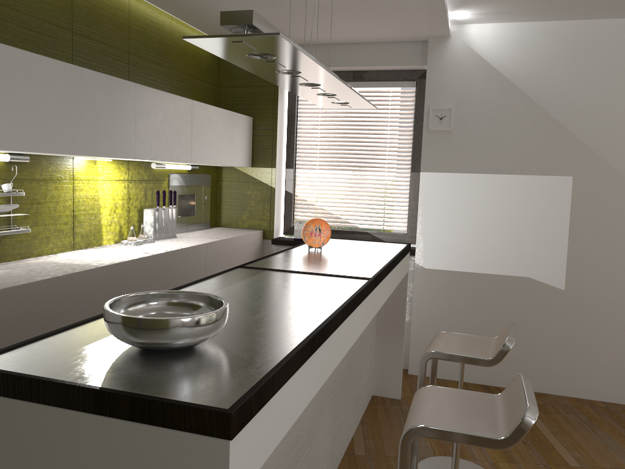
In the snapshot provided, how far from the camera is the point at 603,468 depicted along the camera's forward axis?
10.0ft

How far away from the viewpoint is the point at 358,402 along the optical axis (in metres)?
3.44

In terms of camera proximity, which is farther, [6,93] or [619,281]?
[619,281]

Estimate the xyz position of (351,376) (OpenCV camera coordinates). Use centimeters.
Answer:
(23, 83, 316)

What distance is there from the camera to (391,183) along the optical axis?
15.2ft

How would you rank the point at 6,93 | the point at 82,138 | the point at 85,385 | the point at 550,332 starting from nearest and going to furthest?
the point at 85,385, the point at 6,93, the point at 82,138, the point at 550,332

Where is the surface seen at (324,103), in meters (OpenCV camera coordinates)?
(0.07, -0.74, 3.05)

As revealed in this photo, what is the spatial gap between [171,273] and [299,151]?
1944 mm

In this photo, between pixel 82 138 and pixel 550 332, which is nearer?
pixel 82 138

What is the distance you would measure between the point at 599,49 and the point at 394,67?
1.48m

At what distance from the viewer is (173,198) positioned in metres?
3.90

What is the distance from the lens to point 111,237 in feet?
11.5

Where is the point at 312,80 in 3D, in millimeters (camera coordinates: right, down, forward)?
(1, -663, 2327)

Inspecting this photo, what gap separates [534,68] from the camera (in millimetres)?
3948

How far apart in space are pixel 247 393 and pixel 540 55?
3726 millimetres

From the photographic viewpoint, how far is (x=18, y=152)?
252 cm

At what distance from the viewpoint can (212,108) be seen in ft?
13.1

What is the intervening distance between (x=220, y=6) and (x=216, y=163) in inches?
44.0

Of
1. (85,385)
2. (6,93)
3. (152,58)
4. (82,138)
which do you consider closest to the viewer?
(85,385)

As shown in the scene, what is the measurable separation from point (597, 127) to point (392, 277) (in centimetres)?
205

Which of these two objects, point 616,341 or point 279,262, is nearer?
point 279,262

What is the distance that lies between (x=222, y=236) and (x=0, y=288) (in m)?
2.12

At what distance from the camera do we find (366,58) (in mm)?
4400
